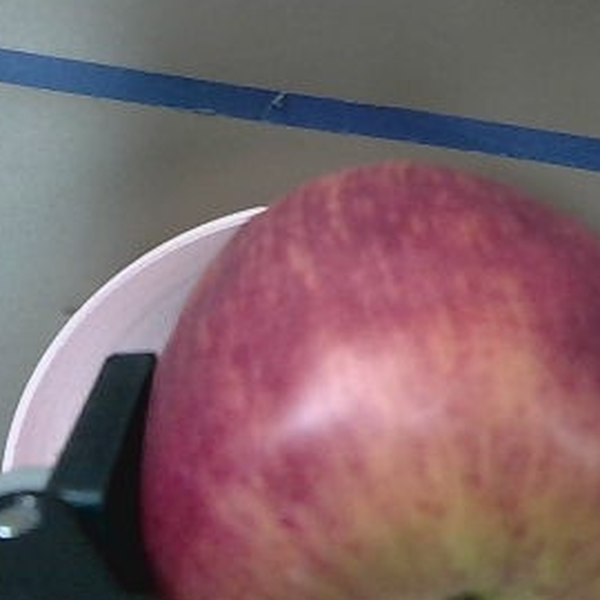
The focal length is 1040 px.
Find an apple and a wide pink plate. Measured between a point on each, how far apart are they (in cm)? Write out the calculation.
Apple: at (427, 463), depth ≈ 11.1 cm
Wide pink plate: at (132, 316), depth ≈ 29.5 cm
Offset across the image ≈ 7.0 cm
Depth offset = 29.5 − 11.1 = 18.4 cm
Distance = √(offset across the image² + depth offset²) = √(7.0² + 18.4²) = 19.7 cm
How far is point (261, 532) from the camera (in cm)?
11.3
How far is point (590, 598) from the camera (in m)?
0.112
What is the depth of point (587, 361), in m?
0.119
